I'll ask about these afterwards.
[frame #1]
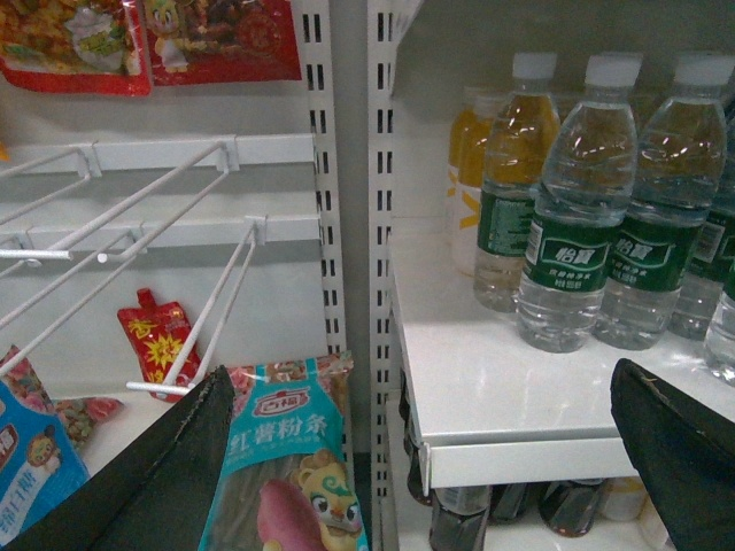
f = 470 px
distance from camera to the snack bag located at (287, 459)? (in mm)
~528 millimetres.

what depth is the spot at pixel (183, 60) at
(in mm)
~443 millimetres.

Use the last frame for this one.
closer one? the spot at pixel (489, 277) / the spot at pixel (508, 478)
The spot at pixel (508, 478).

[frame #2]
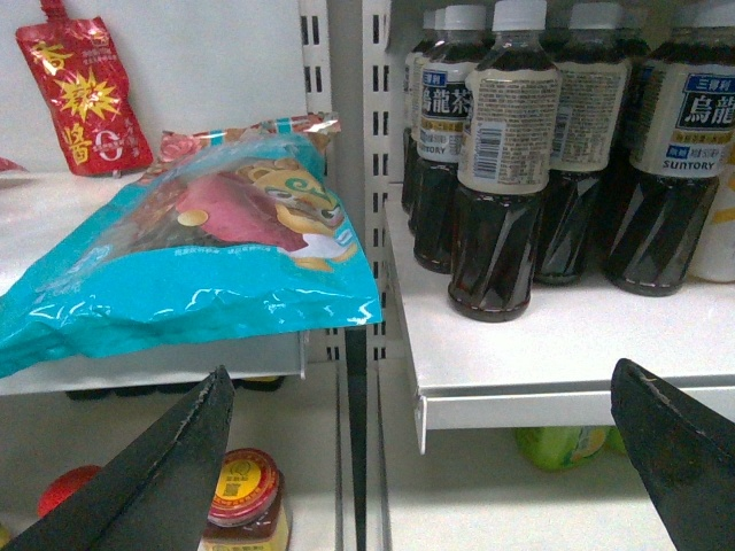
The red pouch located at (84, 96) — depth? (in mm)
~481 millimetres.

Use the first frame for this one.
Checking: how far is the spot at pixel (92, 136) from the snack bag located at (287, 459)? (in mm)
~421 millimetres.

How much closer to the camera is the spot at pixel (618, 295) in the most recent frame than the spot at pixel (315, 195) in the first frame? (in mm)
194 millimetres.

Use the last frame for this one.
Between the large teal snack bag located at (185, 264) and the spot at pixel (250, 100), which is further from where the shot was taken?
The spot at pixel (250, 100).

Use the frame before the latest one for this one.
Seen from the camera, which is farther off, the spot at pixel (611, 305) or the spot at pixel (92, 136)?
The spot at pixel (92, 136).

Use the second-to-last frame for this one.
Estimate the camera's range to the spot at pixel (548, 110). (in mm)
~365 millimetres.

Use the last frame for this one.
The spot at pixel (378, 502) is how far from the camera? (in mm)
~518 millimetres.

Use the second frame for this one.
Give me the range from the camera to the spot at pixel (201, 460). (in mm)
~84 millimetres.

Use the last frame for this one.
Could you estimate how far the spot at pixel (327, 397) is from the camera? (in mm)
~655 millimetres.

